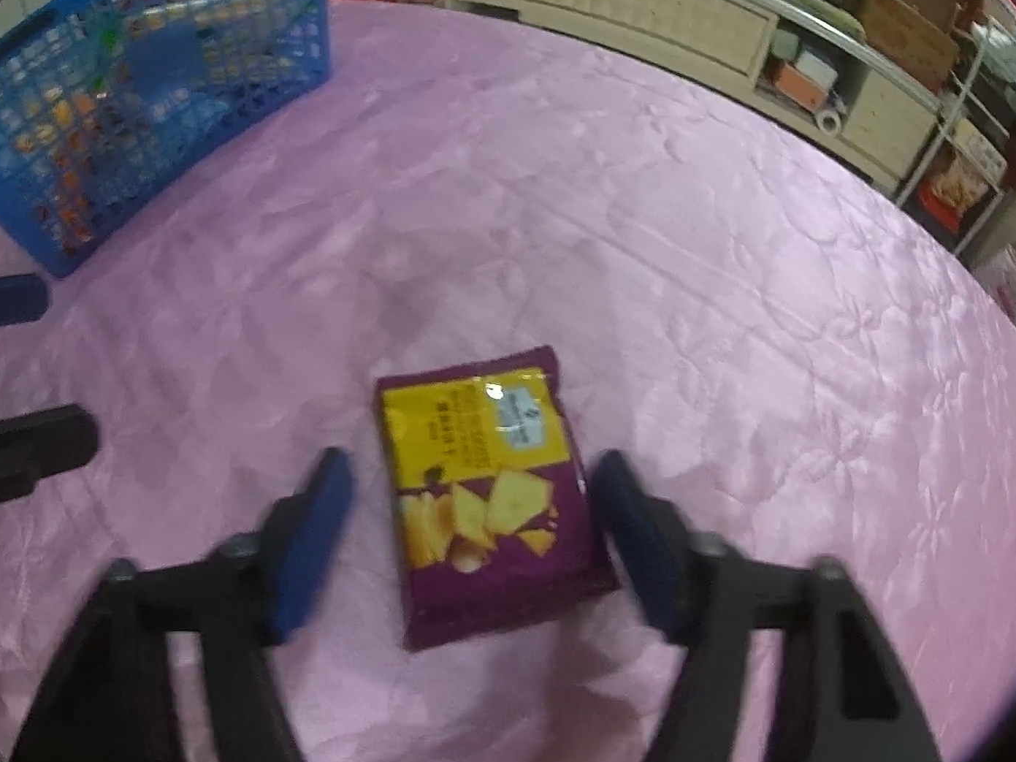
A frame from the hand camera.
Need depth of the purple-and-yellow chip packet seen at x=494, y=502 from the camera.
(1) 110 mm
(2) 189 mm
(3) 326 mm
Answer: 1
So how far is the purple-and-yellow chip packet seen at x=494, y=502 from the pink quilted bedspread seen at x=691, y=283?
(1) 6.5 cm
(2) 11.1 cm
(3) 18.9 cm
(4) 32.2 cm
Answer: 2
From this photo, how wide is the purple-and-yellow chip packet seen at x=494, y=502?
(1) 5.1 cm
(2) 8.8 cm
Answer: 1
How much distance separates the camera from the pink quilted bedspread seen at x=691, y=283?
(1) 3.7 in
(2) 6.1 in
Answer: 2
